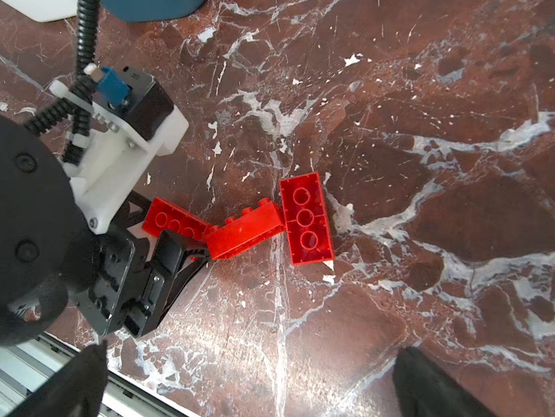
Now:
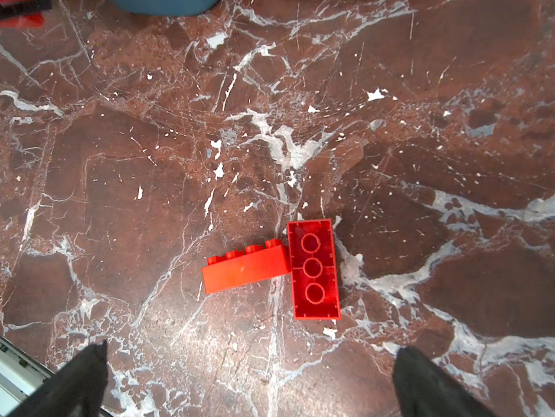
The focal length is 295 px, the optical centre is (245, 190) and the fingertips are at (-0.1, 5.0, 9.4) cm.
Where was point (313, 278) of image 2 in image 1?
[306, 227]
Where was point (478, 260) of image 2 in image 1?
[459, 193]
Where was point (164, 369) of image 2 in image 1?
[181, 334]
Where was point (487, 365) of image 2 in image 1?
[477, 288]
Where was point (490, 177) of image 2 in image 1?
[463, 117]
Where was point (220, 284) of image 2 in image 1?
[223, 247]
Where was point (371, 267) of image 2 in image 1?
[361, 214]
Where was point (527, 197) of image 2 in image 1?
[499, 129]
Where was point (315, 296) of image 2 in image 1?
[309, 242]
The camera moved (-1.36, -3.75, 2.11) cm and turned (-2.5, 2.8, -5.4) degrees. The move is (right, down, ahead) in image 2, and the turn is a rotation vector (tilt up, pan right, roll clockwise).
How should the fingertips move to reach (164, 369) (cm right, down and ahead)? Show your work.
Match in image 1: (181, 334)
Lens distortion: small
Without the rotation = (181, 334) rotated by (2.5, -2.8, 5.4) degrees = (155, 313)
Disparity in y = 313 - 369 = -56 px
Pixels from centre = 313 - 190 = 123 px
Depth = (focal length * move down - pixels from centre * move ahead) / disparity = (295 * (-3.75) - 123 * 2.11) / (-56) = (-1106.25 - 259.53) / (-56) = -1365.78 / (-56) = 24.4 cm
Right of the camera ~ -6.7 cm
Down from the camera ~ 13.8 cm
Offset = (right, down, depth) - fingertips = (-6.7, 13.8, 24.4) - (-0.1, 5.0, 9.4) = (-6.6, 8.8, 15.0) cm
Between the fingers? no
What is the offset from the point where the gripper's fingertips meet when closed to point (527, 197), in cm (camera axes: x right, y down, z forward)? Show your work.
Match in image 1: (499, 129)
Lens distortion: small, but non-square pixels can throw off triangulation
Estimated depth ~ 19.6 cm
Right of the camera ~ 18.9 cm
Down from the camera ~ 0.4 cm
Offset = (right, down, depth) - fingertips = (18.9, 0.4, 19.6) - (-0.1, 5.0, 9.4) = (19.0, -4.6, 10.2) cm
Between the fingers? no
